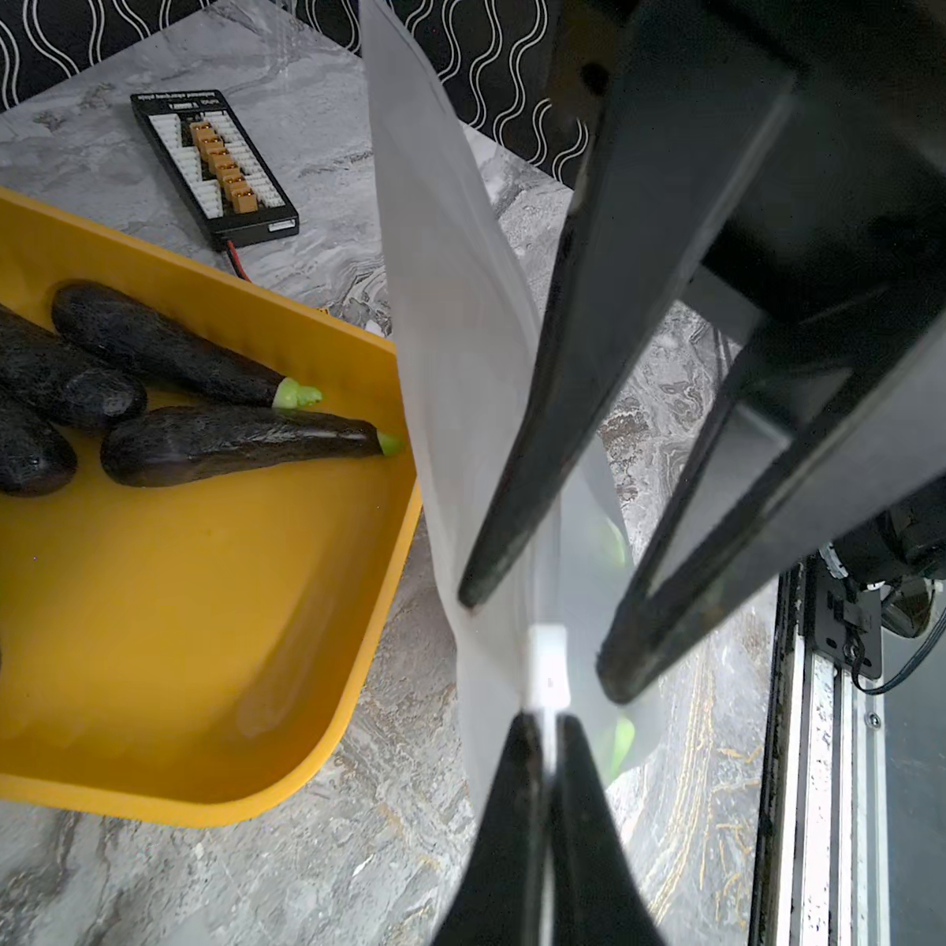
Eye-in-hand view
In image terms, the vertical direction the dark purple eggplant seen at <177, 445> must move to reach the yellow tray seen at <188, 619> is down.
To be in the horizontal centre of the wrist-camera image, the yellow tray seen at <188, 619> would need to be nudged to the right.
